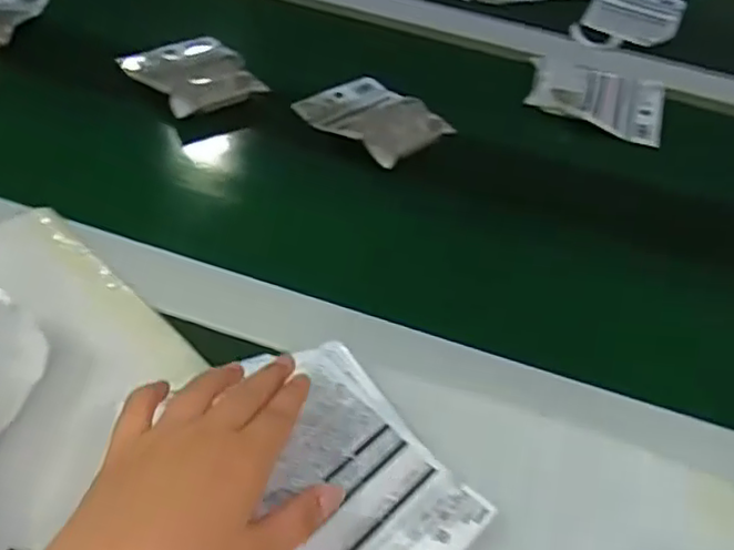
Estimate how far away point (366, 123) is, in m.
0.642
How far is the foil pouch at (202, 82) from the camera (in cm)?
66.1
